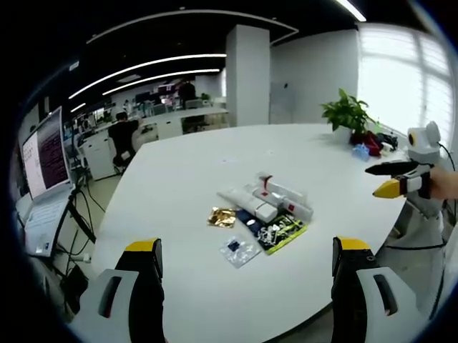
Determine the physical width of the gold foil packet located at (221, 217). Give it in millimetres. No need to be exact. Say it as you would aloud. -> Sixty-seven millimetres
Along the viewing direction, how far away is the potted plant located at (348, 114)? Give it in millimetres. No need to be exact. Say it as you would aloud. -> Seven hundred sixty-six millimetres
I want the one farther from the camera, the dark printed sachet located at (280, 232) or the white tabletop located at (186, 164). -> The white tabletop
